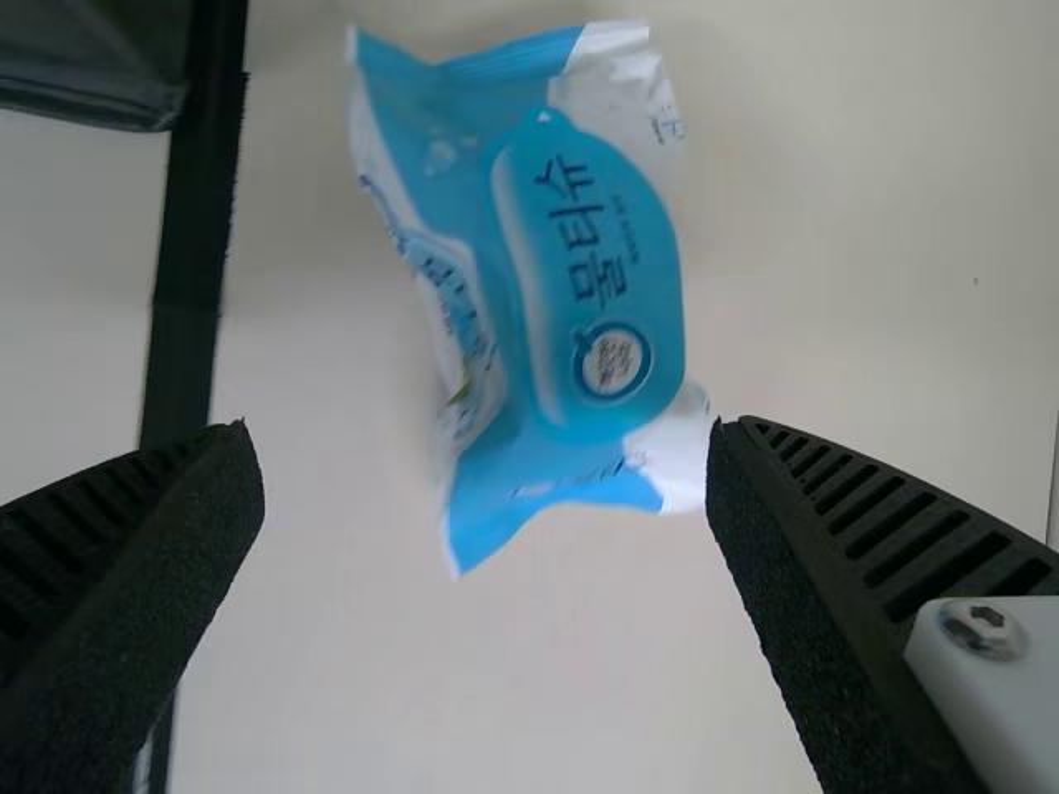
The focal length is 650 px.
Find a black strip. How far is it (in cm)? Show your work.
Position in the image: (204, 144)
Edges: (163, 220), (229, 227)
Apparent size = sqrt((229 - 163)**2 + (227 - 220)**2) = 66 px
Real size ~ 1.8 cm
Distance = focal length * real size / apparent size = 650 * 1.8 / 66 = 17.7 cm
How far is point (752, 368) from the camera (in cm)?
22.5
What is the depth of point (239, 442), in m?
0.11
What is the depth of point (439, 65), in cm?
19.6
